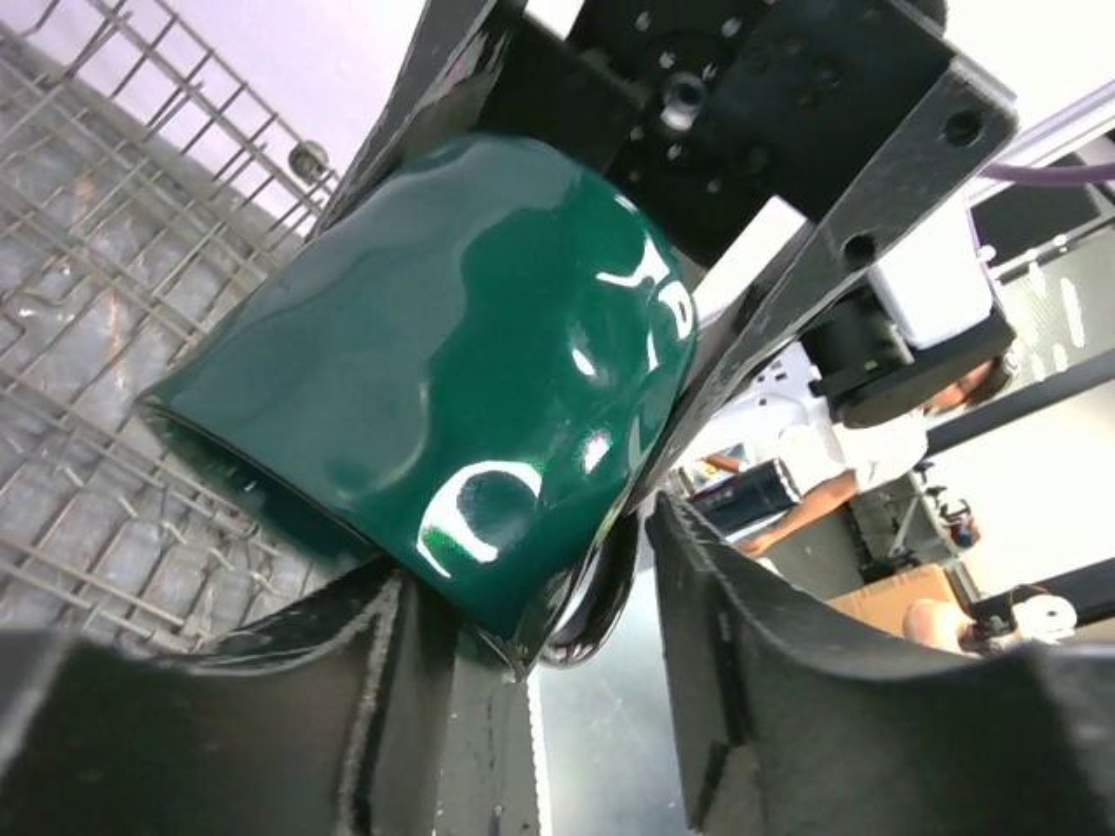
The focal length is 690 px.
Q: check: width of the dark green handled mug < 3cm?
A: nope
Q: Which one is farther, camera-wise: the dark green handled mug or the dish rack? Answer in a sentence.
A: The dish rack is the farther one.
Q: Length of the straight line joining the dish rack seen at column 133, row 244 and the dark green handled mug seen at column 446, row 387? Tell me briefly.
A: Roughly 49.0cm.
